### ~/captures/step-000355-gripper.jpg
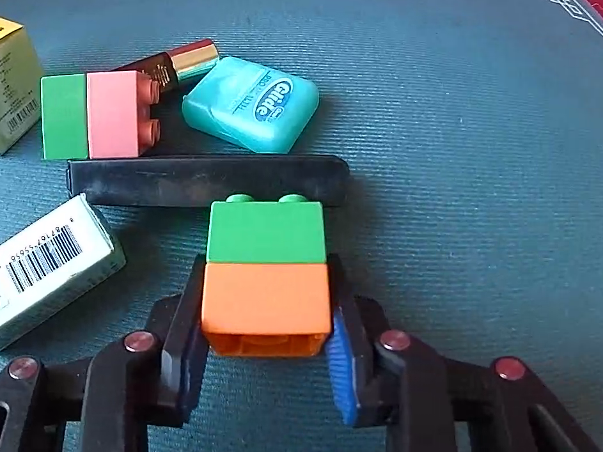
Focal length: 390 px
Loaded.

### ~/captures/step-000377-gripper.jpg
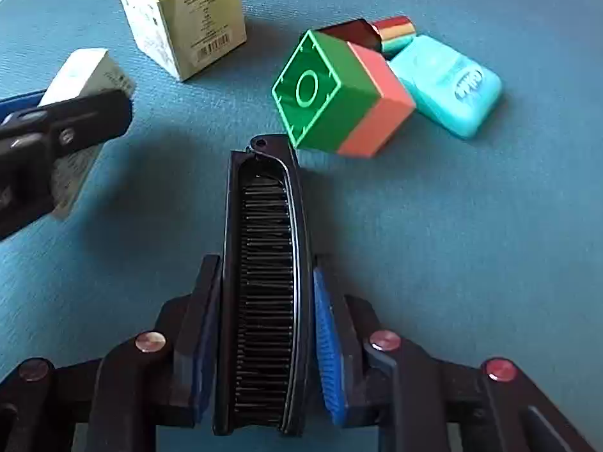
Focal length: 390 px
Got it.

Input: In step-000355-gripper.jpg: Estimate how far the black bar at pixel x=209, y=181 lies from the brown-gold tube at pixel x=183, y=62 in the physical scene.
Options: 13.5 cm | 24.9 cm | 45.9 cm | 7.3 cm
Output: 7.3 cm
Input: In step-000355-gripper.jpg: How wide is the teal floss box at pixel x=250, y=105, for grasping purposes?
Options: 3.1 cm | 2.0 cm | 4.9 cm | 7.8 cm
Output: 4.9 cm
